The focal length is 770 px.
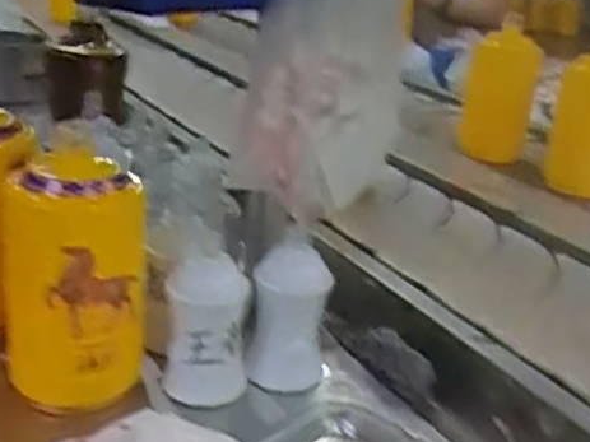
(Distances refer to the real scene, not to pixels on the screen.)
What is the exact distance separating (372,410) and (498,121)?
56.4 cm

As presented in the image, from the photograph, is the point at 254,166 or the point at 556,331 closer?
the point at 254,166

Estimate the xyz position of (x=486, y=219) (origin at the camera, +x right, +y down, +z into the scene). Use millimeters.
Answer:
(202, -1, 808)

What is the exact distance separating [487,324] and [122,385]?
0.971 feet

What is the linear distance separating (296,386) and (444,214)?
328 millimetres

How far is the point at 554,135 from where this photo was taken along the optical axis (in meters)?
0.908

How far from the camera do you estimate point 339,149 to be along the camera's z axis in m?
0.541

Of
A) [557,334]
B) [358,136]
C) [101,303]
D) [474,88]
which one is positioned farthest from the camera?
[474,88]

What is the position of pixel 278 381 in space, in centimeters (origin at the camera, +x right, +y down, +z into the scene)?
(-1.2, 11.6, 56.0)

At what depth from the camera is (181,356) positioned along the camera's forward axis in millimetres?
531

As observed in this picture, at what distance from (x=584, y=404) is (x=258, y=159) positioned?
0.280 metres

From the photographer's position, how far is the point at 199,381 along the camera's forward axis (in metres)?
0.538

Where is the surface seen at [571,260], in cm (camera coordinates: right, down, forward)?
(26.8, 3.8, 73.5)

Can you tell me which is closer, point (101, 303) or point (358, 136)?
point (101, 303)

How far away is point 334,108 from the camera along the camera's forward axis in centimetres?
51.7

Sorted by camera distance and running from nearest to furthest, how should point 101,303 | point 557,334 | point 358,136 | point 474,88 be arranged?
point 101,303 < point 358,136 < point 557,334 < point 474,88

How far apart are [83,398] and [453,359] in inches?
10.36

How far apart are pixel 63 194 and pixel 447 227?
44.3 cm

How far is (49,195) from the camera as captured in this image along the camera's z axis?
482 mm

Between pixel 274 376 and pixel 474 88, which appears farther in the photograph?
pixel 474 88

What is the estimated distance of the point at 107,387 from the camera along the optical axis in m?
0.515

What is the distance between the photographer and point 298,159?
52.0cm

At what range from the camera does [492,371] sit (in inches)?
21.64
